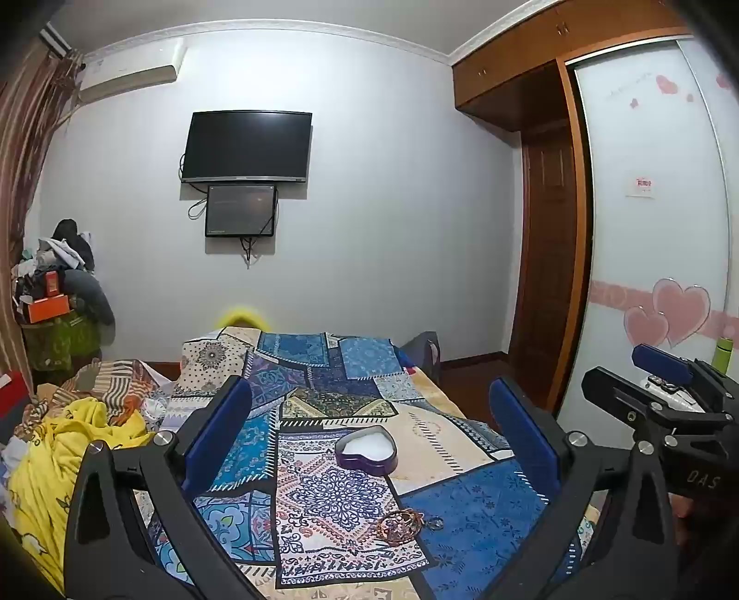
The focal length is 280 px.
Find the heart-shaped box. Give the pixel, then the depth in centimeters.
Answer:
(366,452), 41.7 centimeters

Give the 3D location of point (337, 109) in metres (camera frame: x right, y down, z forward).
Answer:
(-0.206, -1.174, 1.488)

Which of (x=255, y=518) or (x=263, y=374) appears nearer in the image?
(x=255, y=518)

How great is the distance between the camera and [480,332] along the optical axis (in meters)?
2.183

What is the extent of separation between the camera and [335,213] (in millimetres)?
1620

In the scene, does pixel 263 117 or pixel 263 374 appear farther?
pixel 263 117

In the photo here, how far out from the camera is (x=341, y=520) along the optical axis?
280 millimetres

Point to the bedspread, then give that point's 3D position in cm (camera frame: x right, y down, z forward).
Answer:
[485,513], at (14.8, 27.8, 26.5)

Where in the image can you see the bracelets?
(400,526)

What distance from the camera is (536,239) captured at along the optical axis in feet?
6.282

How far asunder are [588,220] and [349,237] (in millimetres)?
1311

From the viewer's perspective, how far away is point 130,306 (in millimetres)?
1266

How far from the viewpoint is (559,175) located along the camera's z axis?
64.00 inches

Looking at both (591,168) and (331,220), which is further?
(331,220)

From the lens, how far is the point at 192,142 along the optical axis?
1.180 m

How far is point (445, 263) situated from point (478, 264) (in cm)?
31.8

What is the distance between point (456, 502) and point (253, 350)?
0.750 metres

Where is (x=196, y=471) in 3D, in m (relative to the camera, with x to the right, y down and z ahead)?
(-0.053, 0.053, 0.062)

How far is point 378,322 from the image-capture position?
6.054 ft

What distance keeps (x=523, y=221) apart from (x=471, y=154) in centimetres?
69.3
